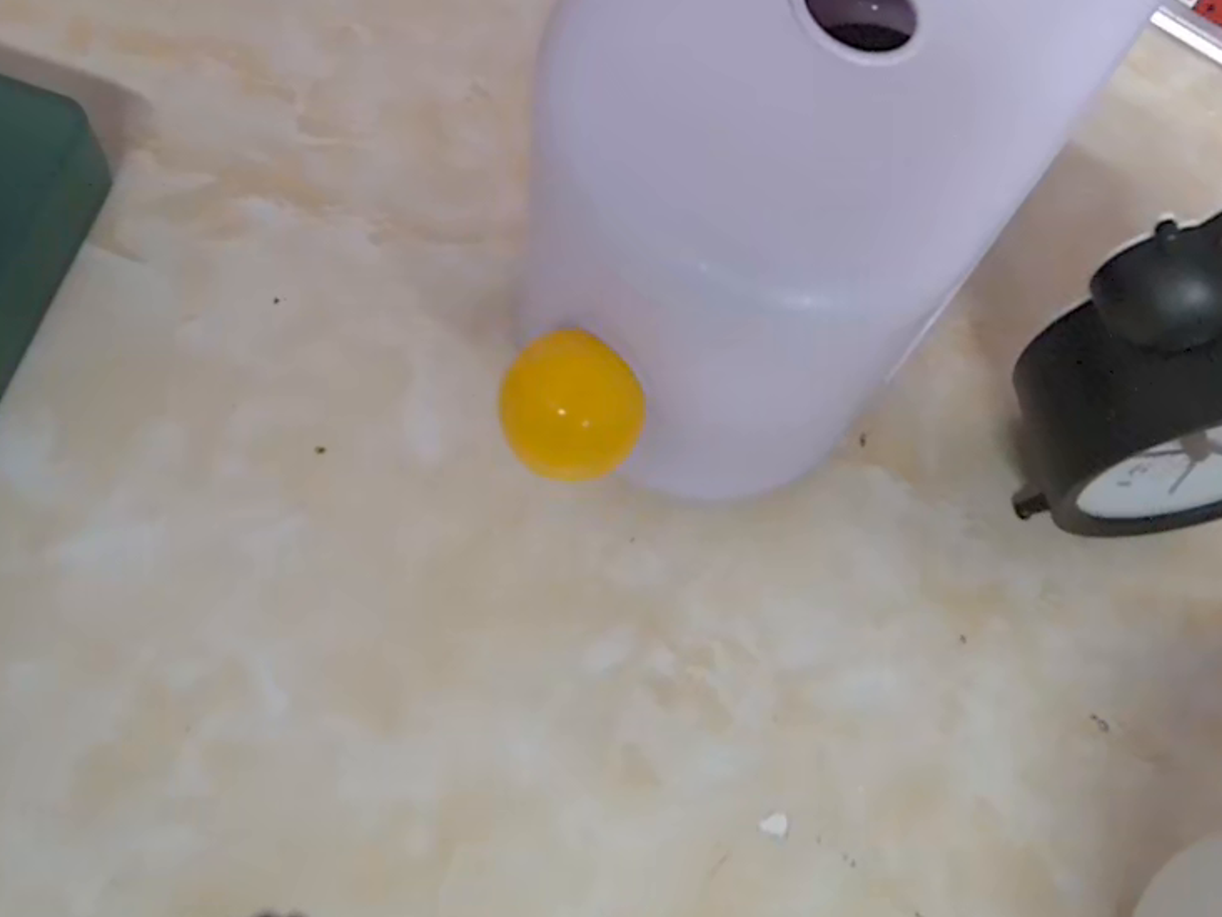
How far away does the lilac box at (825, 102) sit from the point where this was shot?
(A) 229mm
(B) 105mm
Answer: (A) 229mm
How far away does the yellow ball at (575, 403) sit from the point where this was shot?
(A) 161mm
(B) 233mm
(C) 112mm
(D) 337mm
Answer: (B) 233mm
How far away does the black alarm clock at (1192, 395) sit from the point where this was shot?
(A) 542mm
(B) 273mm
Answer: (B) 273mm
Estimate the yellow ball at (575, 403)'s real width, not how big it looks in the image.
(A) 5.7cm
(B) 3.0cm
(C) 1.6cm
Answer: (B) 3.0cm
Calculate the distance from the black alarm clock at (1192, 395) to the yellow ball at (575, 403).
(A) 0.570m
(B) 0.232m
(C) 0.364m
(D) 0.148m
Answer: (D) 0.148m
